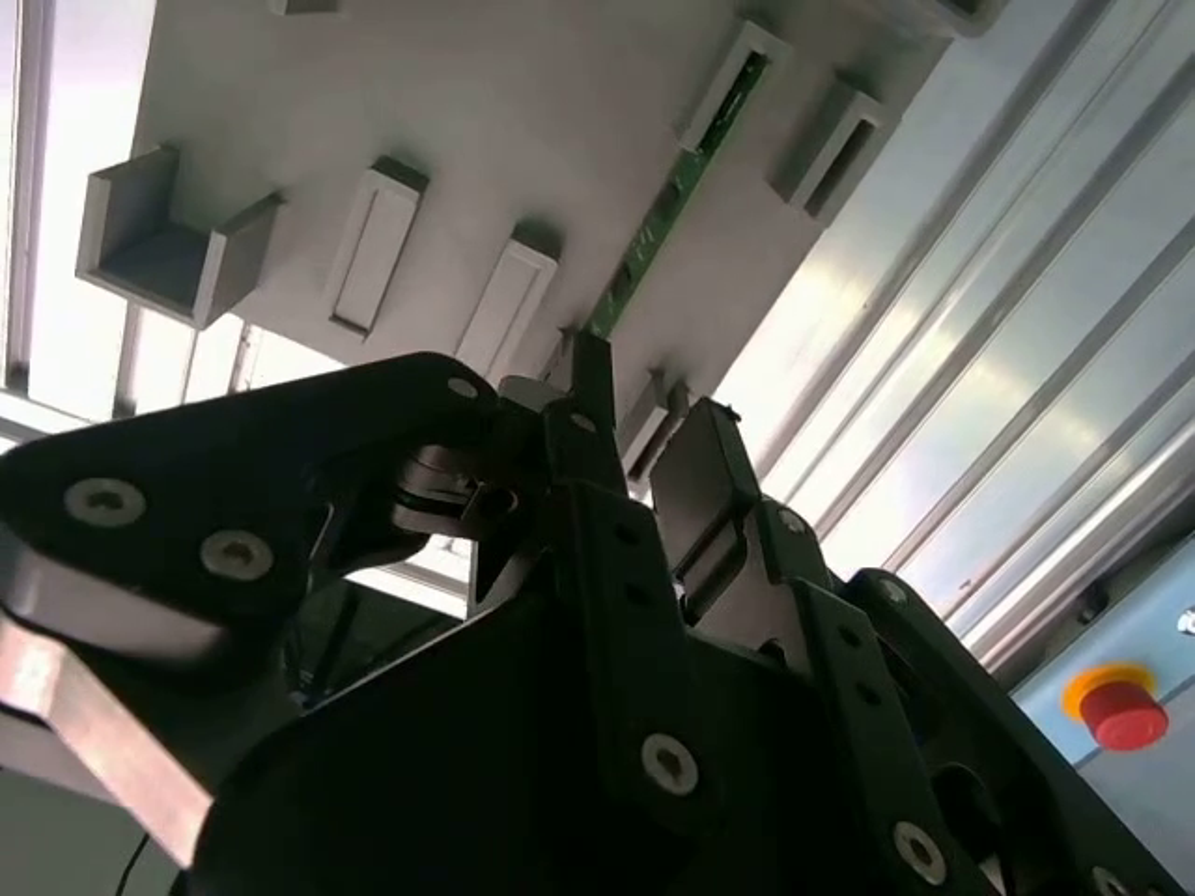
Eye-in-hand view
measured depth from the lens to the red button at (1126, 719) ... 29.7 centimetres.
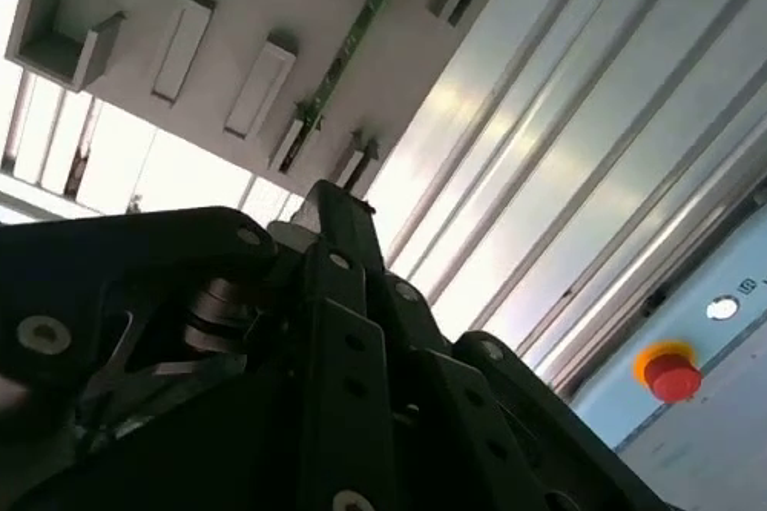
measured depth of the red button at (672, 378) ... 36.1 centimetres.
